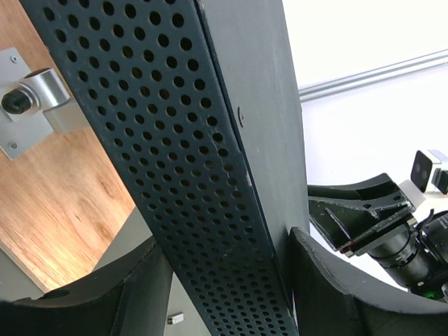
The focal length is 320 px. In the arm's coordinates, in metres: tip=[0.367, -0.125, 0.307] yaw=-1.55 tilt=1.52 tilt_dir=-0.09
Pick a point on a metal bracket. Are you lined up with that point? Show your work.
Metal bracket: pixel (1, 72)
Spot straight below the gripper: (230, 234)
Error right in the picture ≈ -0.032 m
Error up in the picture ≈ 0.236 m
Picture right, in the arm's axes = (cos(yaw), sin(yaw)) = (cos(-1.55), sin(-1.55)) = (0.021, -1.000)
Picture up, in the arm's axes = (-sin(yaw), cos(yaw)) = (1.000, 0.021)
Move = error right × picture right + error up × picture up = -0.032 × (0.021, -1.000) + 0.236 × (1.000, 0.021) = (0.235, 0.037) m
Goal = tip + move = (0.367, -0.125) + (0.235, 0.037) = (0.602, -0.088) m
Length of the move = √(0.235² + 0.037²) = 0.238 m
Lined up (within 0.02 m)? 0.238 ≥ 0.02, so no
